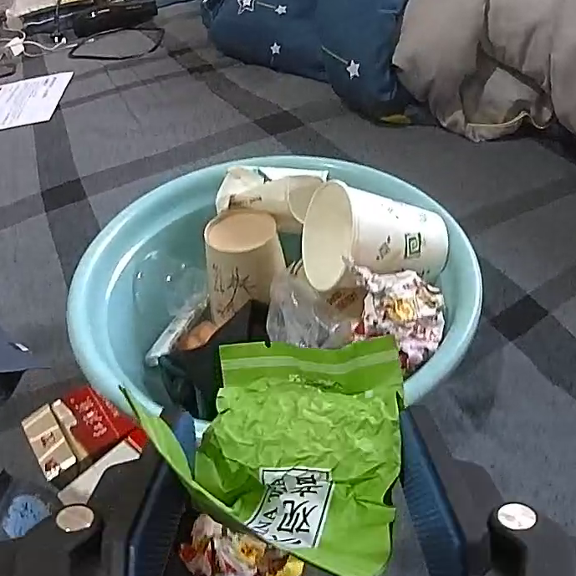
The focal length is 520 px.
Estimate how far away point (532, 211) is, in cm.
57.3
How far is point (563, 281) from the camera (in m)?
0.478
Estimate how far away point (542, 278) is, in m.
0.478
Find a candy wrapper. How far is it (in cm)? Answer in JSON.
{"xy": [224, 556], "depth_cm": 23.2}
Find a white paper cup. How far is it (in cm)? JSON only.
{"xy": [349, 224], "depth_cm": 32.6}
